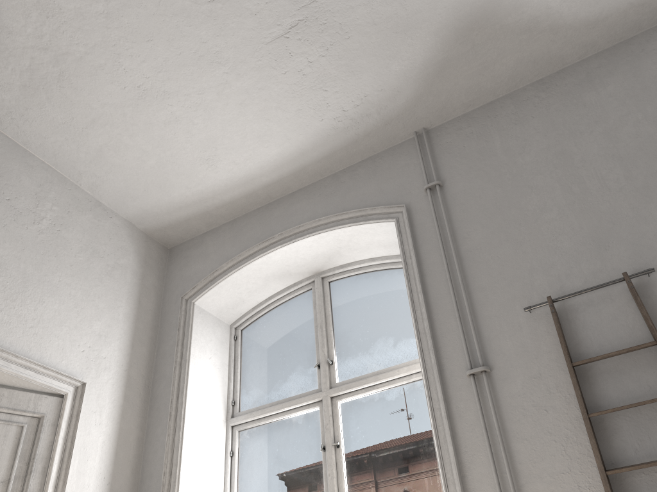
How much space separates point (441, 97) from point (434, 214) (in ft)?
2.87

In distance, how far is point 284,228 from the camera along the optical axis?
4475 mm

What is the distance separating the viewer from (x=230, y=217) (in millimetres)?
4854

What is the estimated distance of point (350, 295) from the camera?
14.6 feet

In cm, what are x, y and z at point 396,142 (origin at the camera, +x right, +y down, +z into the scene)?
(51, -82, 429)

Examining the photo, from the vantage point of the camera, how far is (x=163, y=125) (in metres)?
4.00

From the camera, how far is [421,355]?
3302 mm

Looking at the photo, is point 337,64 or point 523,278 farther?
point 337,64

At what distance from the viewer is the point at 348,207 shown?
13.9 feet

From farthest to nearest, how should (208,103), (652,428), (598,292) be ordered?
(208,103) → (598,292) → (652,428)

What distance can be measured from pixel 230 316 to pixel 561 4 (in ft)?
11.0

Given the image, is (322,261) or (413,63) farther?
(322,261)

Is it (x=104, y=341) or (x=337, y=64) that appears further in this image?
(x=104, y=341)

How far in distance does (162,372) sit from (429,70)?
2.95 metres

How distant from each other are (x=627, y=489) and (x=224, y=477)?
2730 millimetres

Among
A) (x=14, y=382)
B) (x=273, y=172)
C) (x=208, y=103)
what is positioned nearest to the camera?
(x=14, y=382)

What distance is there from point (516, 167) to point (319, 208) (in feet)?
4.87

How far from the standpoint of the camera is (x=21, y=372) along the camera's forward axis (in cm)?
344

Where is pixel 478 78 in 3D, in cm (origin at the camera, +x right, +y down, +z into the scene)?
(102, -117, 387)

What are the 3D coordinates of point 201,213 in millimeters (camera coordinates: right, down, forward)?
(-1071, -314, 4786)

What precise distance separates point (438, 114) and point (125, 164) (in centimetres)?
235

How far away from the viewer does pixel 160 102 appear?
3847 millimetres

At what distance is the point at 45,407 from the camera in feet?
11.7
